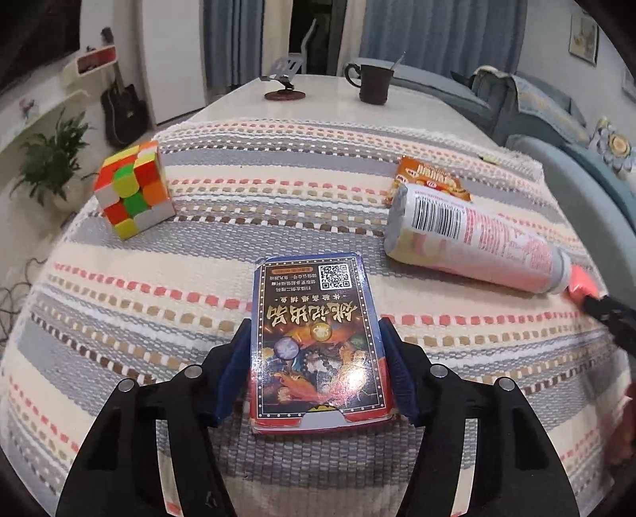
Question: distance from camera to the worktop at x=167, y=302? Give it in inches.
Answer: Approximately 5.0 inches

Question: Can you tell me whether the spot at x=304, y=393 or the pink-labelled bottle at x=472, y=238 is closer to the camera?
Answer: The spot at x=304, y=393

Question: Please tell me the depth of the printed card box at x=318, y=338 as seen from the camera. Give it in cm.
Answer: Approximately 10.2 centimetres

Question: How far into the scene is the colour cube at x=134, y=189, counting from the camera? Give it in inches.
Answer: Approximately 5.4 inches

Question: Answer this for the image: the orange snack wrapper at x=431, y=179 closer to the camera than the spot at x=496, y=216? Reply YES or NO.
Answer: NO

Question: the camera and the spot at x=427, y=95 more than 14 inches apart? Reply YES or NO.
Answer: YES

